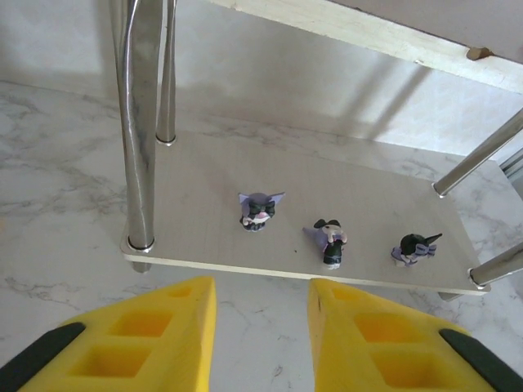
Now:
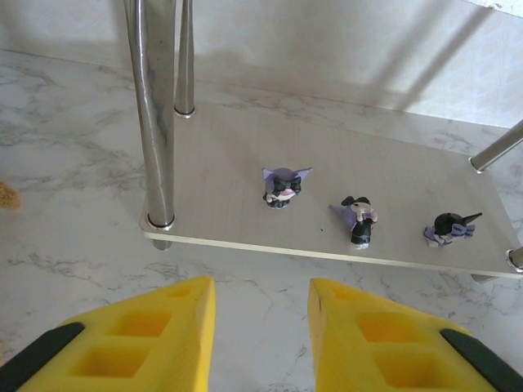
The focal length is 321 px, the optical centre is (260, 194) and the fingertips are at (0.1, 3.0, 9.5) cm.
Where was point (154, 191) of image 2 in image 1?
[135, 214]
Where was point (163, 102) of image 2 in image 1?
[146, 131]
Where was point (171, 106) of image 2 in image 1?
[153, 135]
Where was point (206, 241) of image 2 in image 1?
[185, 263]
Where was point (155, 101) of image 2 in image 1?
[138, 131]
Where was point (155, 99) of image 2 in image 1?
[139, 128]
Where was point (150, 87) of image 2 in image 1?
[135, 119]
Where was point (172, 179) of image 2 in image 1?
[153, 203]
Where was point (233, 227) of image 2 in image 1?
[211, 249]
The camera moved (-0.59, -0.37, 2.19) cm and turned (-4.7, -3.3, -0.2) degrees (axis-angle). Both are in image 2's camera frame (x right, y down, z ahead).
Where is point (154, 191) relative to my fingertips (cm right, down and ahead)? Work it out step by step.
In image 1: (135, 214)
Lens distortion: small
With the camera's turn undone = (135, 214) rotated by (4.7, 3.3, 0.2) degrees = (156, 187)
Disparity in y = 187 - 191 = -4 px, too small to triangulate
Depth ≈ 27.4 cm
Right of the camera = (x - centre x) × depth / focal length = (154 - 260) × 27.4 / 321 = -9.0 cm
Down from the camera = (y - centre y) × depth / focal length = (191 - 194) × 27.4 / 321 = -0.3 cm
Offset = (right, down, depth) - fingertips = (-9.0, -0.3, 27.4) - (0.1, 3.0, 9.5) = (-9.1, -3.3, 17.9) cm
Would closing now pinch that exact spot? no
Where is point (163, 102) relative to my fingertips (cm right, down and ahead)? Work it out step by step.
In image 1: (146, 131)
Lens distortion: small
With the camera's turn undone = (146, 131) rotated by (4.7, 3.3, 0.2) degrees = (165, 104)
Disparity in x = 165 - 163 = 2 px, too small to triangulate
Depth ≈ 19.7 cm
Right of the camera = (x - centre x) × depth / focal length = (163 - 260) × 19.7 / 321 = -6.0 cm
Down from the camera = (y - centre y) × depth / focal length = (102 - 194) × 19.7 / 321 = -5.6 cm
Offset = (right, down, depth) - fingertips = (-6.0, -5.6, 19.7) - (0.1, 3.0, 9.5) = (-6.1, -8.6, 10.2) cm
Would closing now pinch that exact spot? no
